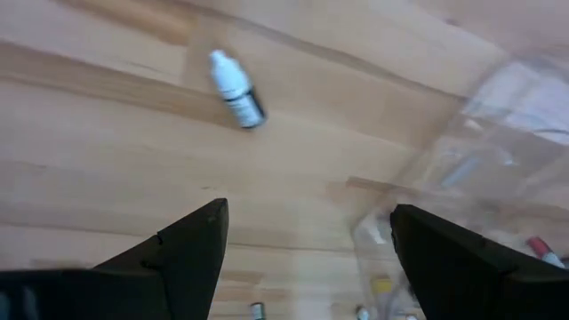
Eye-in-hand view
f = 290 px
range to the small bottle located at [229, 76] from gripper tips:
9.3 cm
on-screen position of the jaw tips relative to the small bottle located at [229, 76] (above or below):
below
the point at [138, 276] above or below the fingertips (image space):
below
